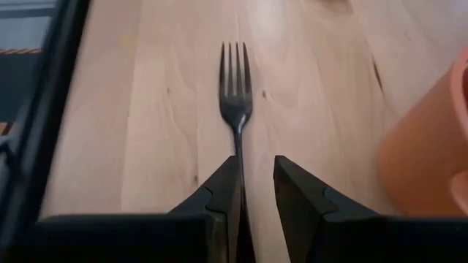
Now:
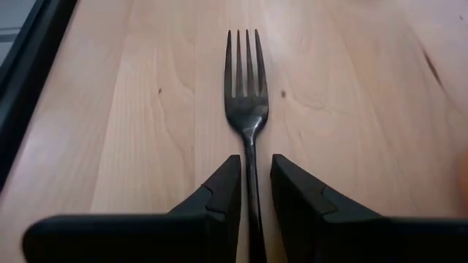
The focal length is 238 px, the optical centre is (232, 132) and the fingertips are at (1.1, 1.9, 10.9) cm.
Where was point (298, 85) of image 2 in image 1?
[275, 85]
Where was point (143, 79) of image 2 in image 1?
[154, 80]
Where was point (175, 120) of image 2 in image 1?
[181, 114]
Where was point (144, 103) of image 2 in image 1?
[156, 101]
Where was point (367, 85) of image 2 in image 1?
[327, 87]
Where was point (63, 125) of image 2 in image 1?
[94, 120]
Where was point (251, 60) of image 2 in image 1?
[239, 65]
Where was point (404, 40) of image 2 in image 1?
[359, 49]
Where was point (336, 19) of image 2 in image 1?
[308, 29]
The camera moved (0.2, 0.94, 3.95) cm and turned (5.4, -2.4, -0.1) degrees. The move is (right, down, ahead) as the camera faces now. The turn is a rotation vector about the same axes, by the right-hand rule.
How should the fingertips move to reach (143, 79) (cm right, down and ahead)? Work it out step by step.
In image 1: (154, 80)
Lens distortion: small
Without the rotation = (154, 80) rotated by (-5.4, 2.4, 0.1) degrees = (166, 103)
Shift in y = 103 - 79 = 24 px
Pixels from centre = 103 - 132 = -29 px
Depth = (focal length · move down - pixels from centre · move ahead) / shift = (238 · 0.94 - (-29) · 3.95) / 24 = (223.72 - (-114.55)) / 24 = 338.27 / 24 = 14.1 cm
Right of the camera = (x - centre x) · depth / focal length = (143 - 232) · 14.1 / 238 = -5.3 cm
Down from the camera = (y - centre y) · depth / focal length = (79 - 132) · 14.1 / 238 = -3.1 cm
From the fingertips = (right, down, depth) - fingertips = (-5.3, -3.1, 14.1) - (1.1, 1.9, 10.9) = (-6.4, -5.0, 3.2) cm
Would the fingertips close on that exact spot? no
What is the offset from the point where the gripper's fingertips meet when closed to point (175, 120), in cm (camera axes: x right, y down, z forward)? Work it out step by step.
In image 1: (181, 114)
Lens distortion: small, but there's too little parallax to triangulate reliably
Depth ≈ 12.0 cm
Right of the camera = (x - centre x) · depth / focal length = (175 - 232) · 12.0 / 238 = -2.9 cm
Down from the camera = (y - centre y) · depth / focal length = (120 - 132) · 12.0 / 238 = -0.6 cm
From the fingertips = (right, down, depth) - fingertips = (-2.9, -0.6, 12.0) - (1.1, 1.9, 10.9) = (-4.0, -2.5, 1.1) cm
Would the fingertips close on that exact spot? no
